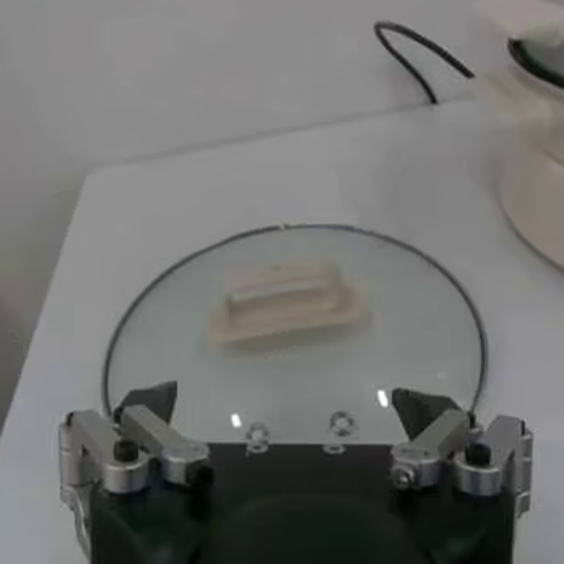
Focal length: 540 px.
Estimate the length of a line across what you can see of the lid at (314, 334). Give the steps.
True size ≈ 28.4 cm
Edge pixels: (117, 329), (483, 339)
Apparent size = √((483 - 117)² + (339 - 329)²) = 366 px
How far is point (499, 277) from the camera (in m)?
0.43
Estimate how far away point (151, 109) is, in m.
0.65
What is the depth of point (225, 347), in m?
0.41
